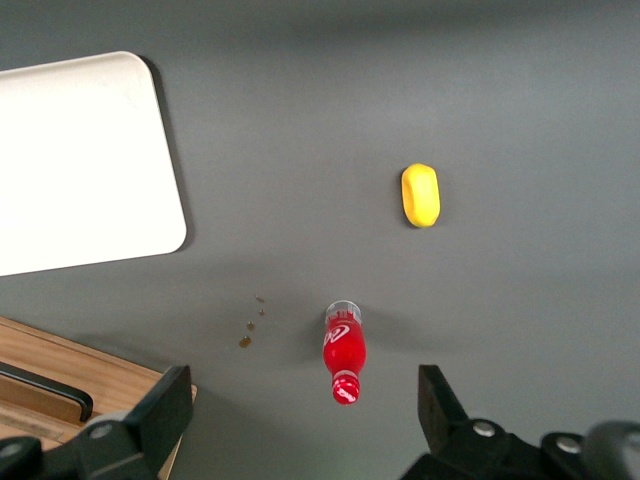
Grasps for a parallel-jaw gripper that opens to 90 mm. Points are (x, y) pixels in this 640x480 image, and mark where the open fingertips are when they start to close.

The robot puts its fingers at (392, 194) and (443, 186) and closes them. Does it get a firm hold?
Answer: Yes

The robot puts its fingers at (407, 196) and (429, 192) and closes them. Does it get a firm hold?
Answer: No

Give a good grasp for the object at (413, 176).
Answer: [[395, 198], [441, 190]]

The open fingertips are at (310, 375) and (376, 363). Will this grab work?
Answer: Yes

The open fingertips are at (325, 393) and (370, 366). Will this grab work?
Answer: Yes

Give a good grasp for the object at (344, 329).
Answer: [[321, 371], [367, 369]]

